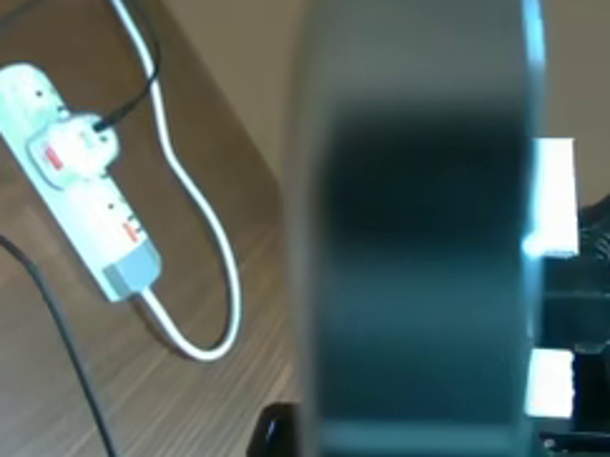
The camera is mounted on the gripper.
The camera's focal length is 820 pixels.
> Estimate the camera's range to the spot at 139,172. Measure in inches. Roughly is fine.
31 in
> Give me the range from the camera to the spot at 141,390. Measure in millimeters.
684 mm
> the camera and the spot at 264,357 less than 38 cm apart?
nope
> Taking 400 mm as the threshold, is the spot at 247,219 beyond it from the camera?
yep
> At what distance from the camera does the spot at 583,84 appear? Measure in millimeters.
803 mm
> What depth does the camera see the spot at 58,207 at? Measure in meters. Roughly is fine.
0.68 m
